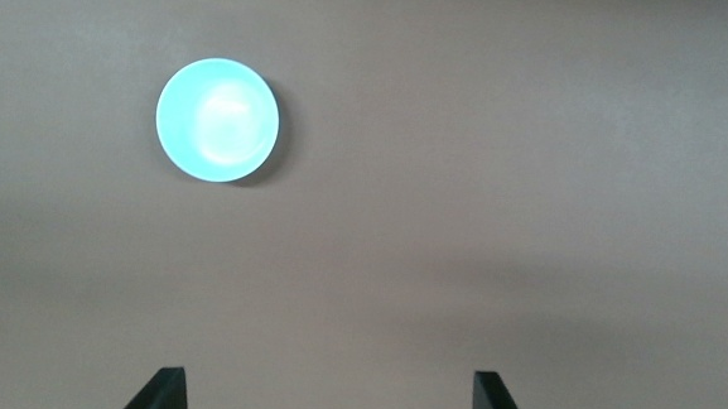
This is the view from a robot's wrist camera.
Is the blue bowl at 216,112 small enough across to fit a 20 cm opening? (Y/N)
Y
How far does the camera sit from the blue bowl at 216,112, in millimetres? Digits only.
520
